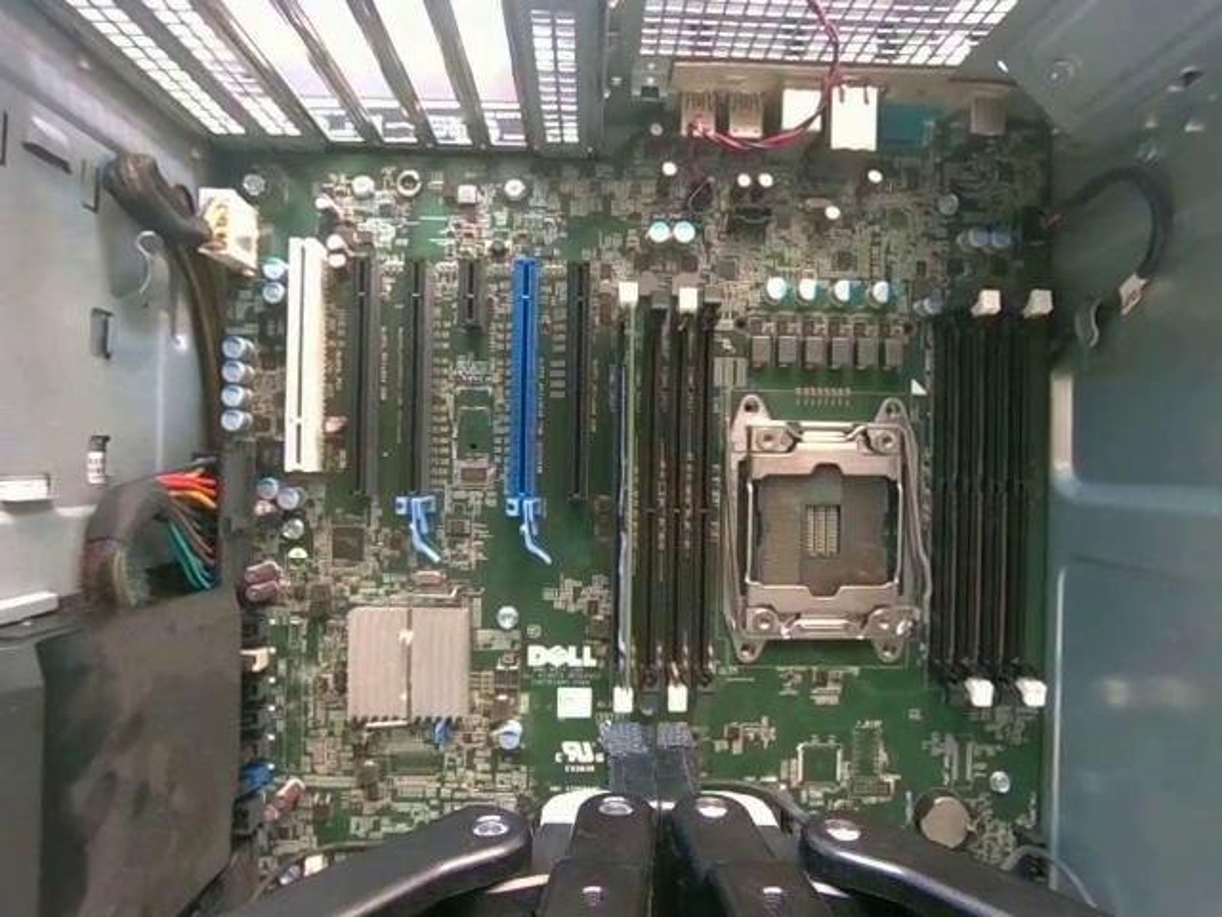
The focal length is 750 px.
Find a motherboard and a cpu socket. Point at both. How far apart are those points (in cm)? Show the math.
Motherboard: at (587, 421), depth ~ 29.2 cm
Cpu socket: at (821, 520), depth ~ 29.5 cm
Gap across the image ~ 10.0 cm
Depth gap = 29.5 - 29.2 = 0.3 cm
Straight-line distance = sqrt(gap across the image**2 + depth gap**2) = sqrt(10.0**2 + 0.3**2) = 10.0 cm
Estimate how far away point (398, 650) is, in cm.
28.5
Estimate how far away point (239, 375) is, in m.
0.283
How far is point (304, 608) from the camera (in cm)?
29.1
